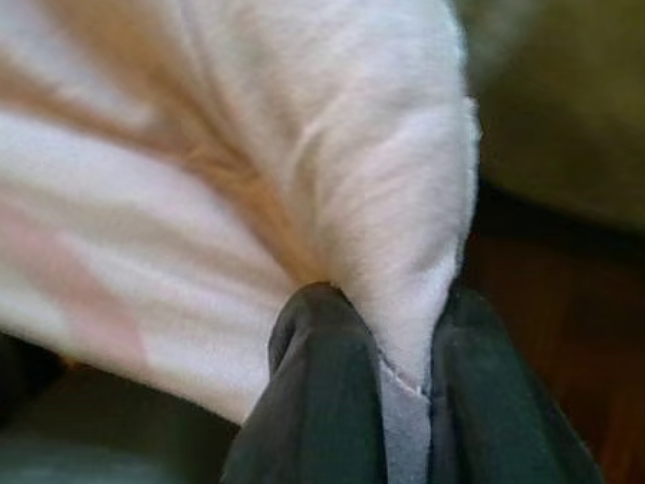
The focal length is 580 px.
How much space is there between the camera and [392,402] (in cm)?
7.2

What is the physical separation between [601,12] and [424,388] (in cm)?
19.5

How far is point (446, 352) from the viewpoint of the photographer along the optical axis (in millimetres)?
70

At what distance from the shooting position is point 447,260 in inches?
3.04

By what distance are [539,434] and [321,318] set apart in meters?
0.03

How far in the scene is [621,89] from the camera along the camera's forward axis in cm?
22.9

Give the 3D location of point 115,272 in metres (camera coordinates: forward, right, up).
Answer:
(0.127, -0.045, -0.007)

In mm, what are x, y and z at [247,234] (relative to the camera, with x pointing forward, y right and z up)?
(113, -15, 1)

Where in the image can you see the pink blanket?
(237, 151)

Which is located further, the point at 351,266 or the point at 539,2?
the point at 539,2

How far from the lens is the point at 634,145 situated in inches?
9.97

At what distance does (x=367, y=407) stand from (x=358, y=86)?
0.142 feet

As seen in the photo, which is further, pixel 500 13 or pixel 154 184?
pixel 500 13

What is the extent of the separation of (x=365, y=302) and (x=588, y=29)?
0.19m

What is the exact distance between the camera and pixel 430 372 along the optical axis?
0.239 ft

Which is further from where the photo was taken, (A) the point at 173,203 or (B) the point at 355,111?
(A) the point at 173,203

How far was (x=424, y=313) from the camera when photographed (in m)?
0.07

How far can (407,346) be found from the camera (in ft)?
0.24
